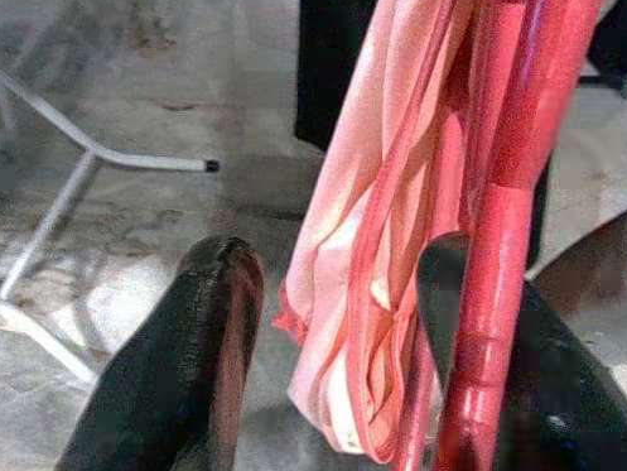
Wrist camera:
Estimate how far from the lens pixel <477, 465> is. Report lengths in centimeters. 6.1
distance camera pixel <223, 139>
Report lengths in centimeters. 111.0
Which one is deeper in the image, pixel <249, 184> or pixel <231, 297>? pixel <249, 184>
Tell me: pixel <196, 381> or pixel <44, 278>, which is nearer the camera? pixel <196, 381>
Pixel <201, 192> is how far from the camera? Report lengths in centimeters. 103.3
Between pixel <223, 139> and pixel <201, 192>, how far is it? Report lengths in centimeters. 14.7
